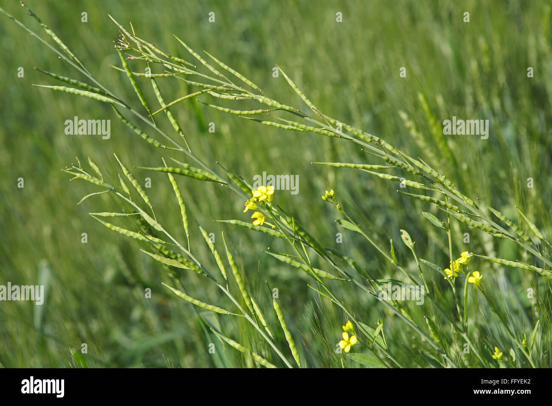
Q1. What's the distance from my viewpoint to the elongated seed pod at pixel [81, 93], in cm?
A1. It's about 35.2 cm away.

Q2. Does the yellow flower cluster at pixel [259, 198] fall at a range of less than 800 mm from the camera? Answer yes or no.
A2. yes

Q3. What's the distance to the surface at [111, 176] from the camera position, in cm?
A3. Roughly 39.1 cm.

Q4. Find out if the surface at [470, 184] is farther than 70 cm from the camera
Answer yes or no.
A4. no

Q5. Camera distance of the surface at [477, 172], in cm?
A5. It's about 45.9 cm away.

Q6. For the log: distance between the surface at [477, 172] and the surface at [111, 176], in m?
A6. Just about 0.269 m.

